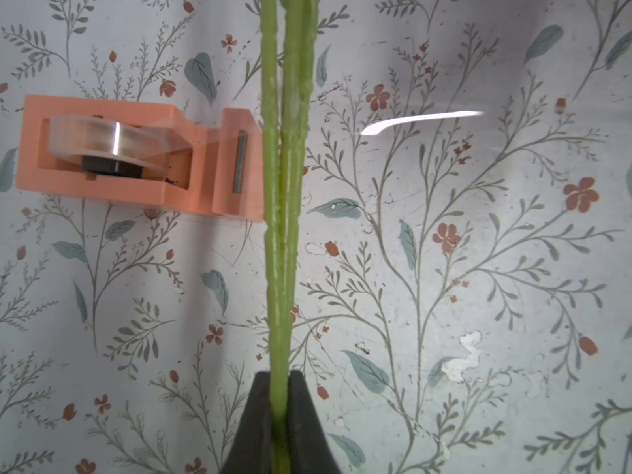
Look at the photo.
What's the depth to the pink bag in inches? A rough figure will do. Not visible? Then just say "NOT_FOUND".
NOT_FOUND
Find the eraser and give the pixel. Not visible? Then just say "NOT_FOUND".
NOT_FOUND
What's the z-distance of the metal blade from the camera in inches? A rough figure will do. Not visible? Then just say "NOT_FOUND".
5 inches
